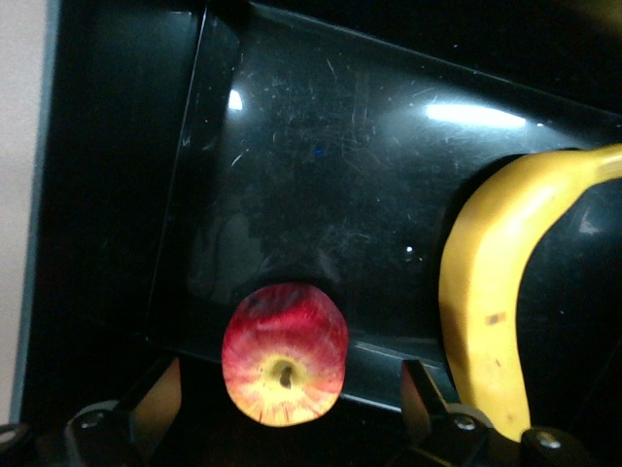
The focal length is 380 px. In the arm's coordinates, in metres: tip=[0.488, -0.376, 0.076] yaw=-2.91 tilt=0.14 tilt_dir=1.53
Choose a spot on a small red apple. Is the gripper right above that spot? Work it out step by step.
Small red apple: pixel (286, 353)
Going straight down, the gripper lands at: (293, 360)
Error right in the image ≈ -0.003 m
Error up in the image ≈ 0.003 m
Image right, in the arm's axes = (cos(yaw), sin(yaw)) = (cos(-2.91), sin(-2.91)) = (-0.973, -0.230)
Image up, in the arm's axes = (-sin(yaw), cos(yaw)) = (0.230, -0.973)
Move = error right · image right + error up · image up = -0.003 · (-0.973, -0.230) + 0.003 · (0.230, -0.973) = (0.004, -0.002) m
New position = tip + move = (0.488, -0.376) + (0.004, -0.002) = (0.492, -0.378) m
Distance to move = √(0.004² + (-0.002)²) = 0.004 m
Lined up (within 0.02 m)? 0.004 < 0.02, so yes
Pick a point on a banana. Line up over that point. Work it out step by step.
Banana: pixel (476, 302)
Going straight down, the gripper lands at: (293, 360)
Error right in the image ≈ 0.094 m
Error up in the image ≈ 0.019 m
Image right, in the arm's axes = (cos(yaw), sin(yaw)) = (cos(-2.91), sin(-2.91)) = (-0.973, -0.230)
Image up, in the arm's axes = (-sin(yaw), cos(yaw)) = (0.230, -0.973)
Move = error right · image right + error up · image up = 0.094 · (-0.973, -0.230) + 0.019 · (0.230, -0.973) = (-0.087, -0.040) m
New position = tip + move = (0.488, -0.376) + (-0.087, -0.040) = (0.401, -0.416) m
Distance to move = √((-0.087)² + (-0.040)²) = 0.096 m
Already lined up (within 0.02 m)? 0.096 ≥ 0.02, so no
